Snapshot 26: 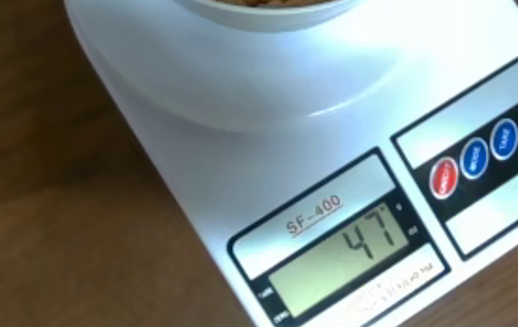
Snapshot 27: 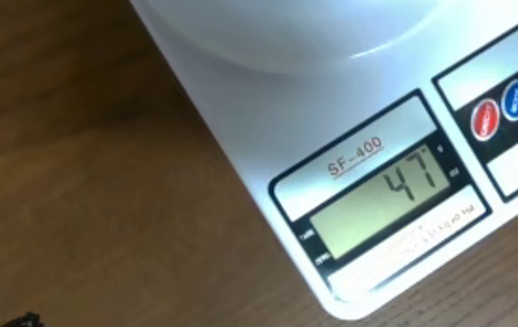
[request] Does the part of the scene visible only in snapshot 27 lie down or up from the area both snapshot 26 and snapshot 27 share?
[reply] down
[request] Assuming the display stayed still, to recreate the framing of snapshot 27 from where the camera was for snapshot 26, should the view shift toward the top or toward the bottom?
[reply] toward the bottom
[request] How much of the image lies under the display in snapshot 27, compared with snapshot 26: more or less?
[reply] more
